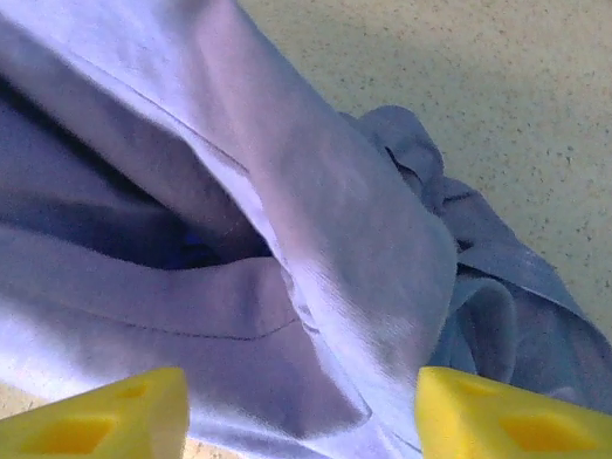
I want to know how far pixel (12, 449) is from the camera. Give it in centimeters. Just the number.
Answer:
6.2
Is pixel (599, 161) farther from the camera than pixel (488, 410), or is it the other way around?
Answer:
pixel (599, 161)
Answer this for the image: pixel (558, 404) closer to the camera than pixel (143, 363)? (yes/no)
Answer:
Yes.
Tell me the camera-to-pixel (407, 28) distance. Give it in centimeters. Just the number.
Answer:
42.8
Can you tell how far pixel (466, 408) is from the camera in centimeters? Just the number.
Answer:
7.3
